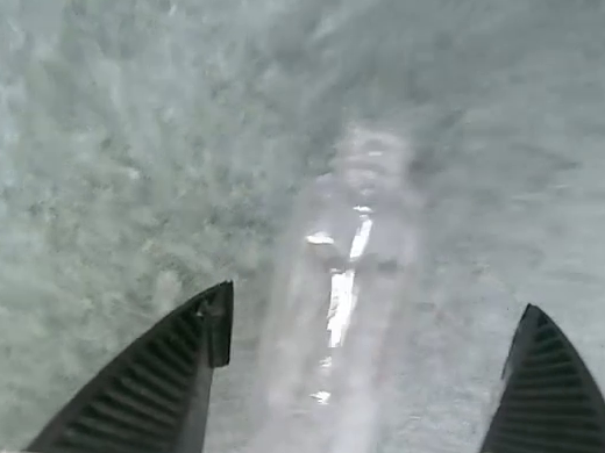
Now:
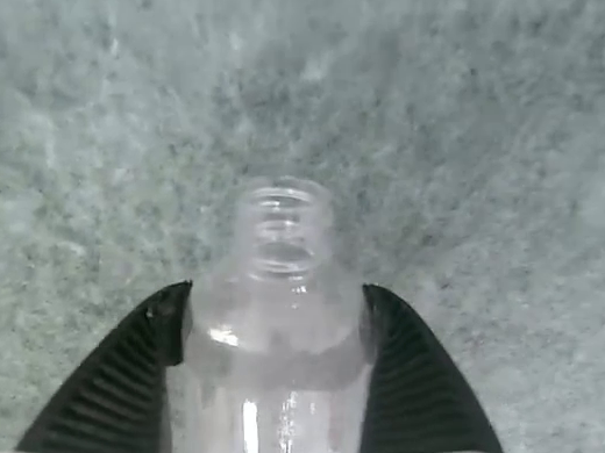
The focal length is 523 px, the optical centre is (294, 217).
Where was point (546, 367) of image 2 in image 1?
[505, 273]
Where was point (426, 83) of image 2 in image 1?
[407, 38]
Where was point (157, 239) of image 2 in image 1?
[199, 167]
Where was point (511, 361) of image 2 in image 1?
[478, 268]
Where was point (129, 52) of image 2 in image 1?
[183, 15]
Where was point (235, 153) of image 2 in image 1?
[262, 95]
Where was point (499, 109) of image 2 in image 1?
[462, 59]
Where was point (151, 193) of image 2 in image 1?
[196, 128]
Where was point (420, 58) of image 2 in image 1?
[403, 19]
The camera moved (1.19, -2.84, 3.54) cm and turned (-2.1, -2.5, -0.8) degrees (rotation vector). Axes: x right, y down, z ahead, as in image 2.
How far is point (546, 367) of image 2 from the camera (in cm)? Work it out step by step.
In image 1: (505, 273)
Lens distortion: small
Without the rotation = (505, 273) rotated by (2.1, 2.5, 0.8) degrees = (531, 258)
Disparity in y = 258 - 367 = -109 px
Pixels from centre = 258 - 217 = 41 px
Depth = (focal length * move down - pixels from centre * move ahead) / disparity = (523 * (-2.84) - 41 * 3.54) / (-109) = (-1485.32 - 145.14) / (-109) = -1630.46 / (-109) = 15.0 cm
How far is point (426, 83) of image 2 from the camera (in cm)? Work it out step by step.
In image 1: (407, 38)
Lens distortion: small
Without the rotation = (407, 38) rotated by (2.1, 2.5, 0.8) degrees = (436, 16)
Disparity in y = 16 - 83 = -67 px
Pixels from centre = 16 - 217 = -201 px
Depth = (focal length * move down - pixels from centre * move ahead) / disparity = (523 * (-2.84) - (-201) * 3.54) / (-67) = (-1485.32 - (-711.54)) / (-67) = -773.78 / (-67) = 11.5 cm
